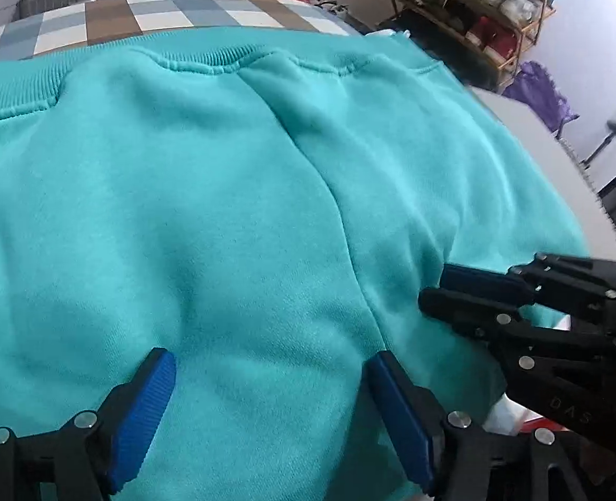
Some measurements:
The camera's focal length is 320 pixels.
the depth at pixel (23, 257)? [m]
0.082 meters

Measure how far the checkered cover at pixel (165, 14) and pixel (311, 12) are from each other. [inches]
9.2 inches

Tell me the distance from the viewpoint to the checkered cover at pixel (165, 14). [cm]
27.7 centimeters

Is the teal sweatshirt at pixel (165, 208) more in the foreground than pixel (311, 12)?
Yes

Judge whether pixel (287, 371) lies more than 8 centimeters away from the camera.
Yes

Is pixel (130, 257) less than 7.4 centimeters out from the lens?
No

